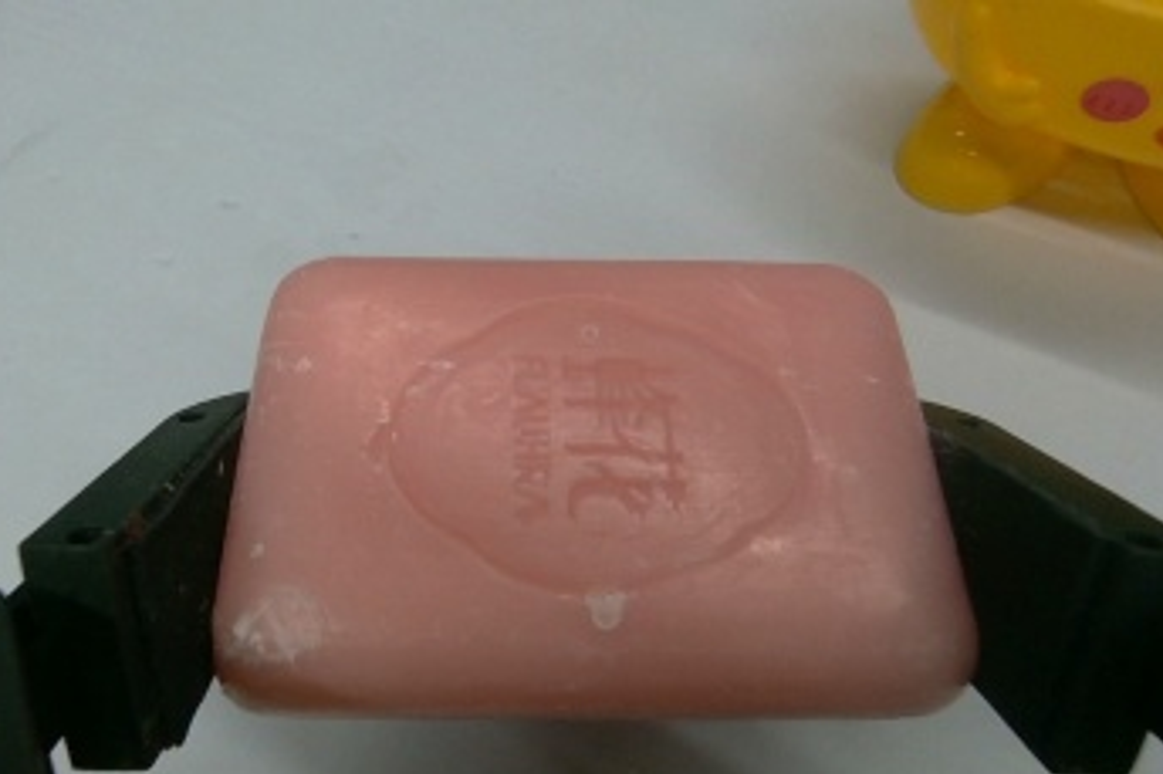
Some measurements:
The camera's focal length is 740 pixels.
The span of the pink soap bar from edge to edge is 2in.
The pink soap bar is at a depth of 3in.
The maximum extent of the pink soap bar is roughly 3in.
